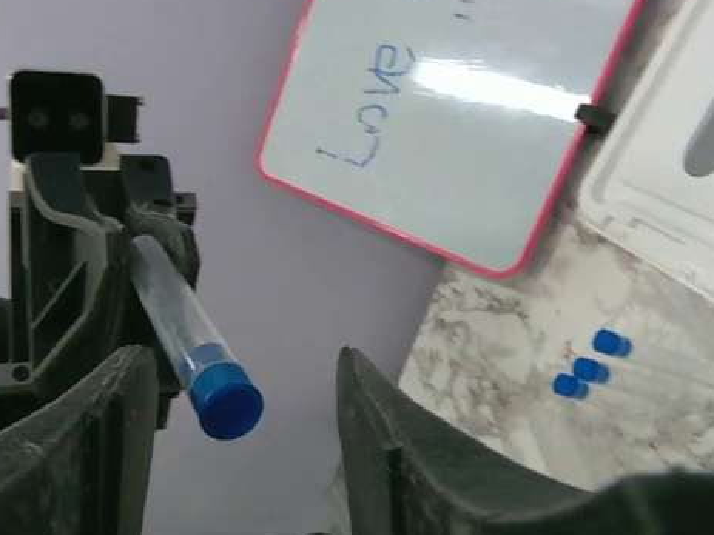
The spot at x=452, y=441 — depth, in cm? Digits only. 9.3
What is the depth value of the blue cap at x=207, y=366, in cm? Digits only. 16.2
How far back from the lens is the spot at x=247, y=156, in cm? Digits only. 73.9
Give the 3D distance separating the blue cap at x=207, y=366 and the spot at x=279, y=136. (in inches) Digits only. 21.8
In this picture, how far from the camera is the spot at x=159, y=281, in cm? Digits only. 18.5
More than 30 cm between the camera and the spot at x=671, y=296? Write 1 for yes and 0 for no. 1
